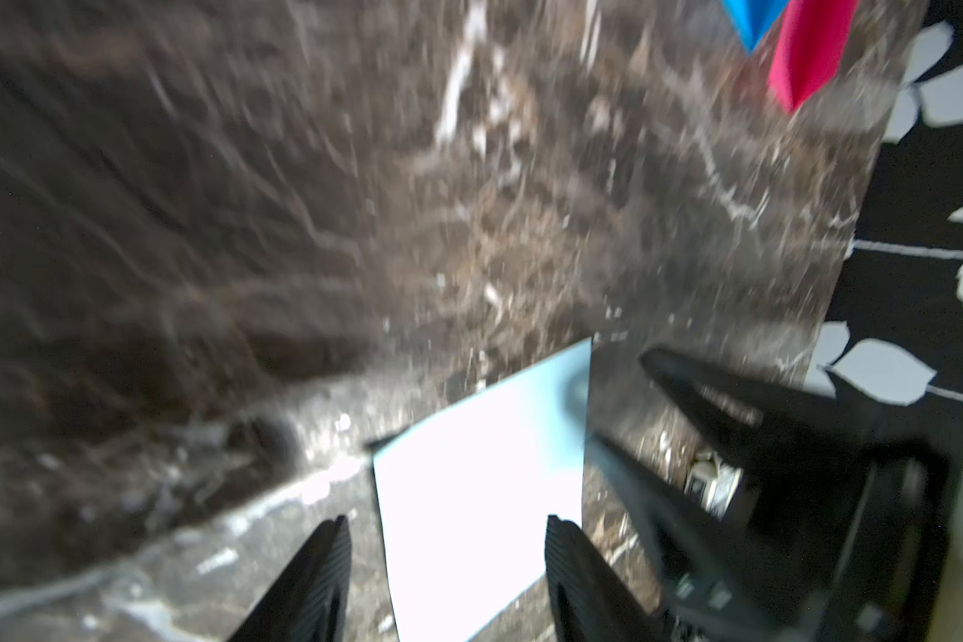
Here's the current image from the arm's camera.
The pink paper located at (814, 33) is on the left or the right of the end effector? right
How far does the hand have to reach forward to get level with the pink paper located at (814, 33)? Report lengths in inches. 9.3 inches
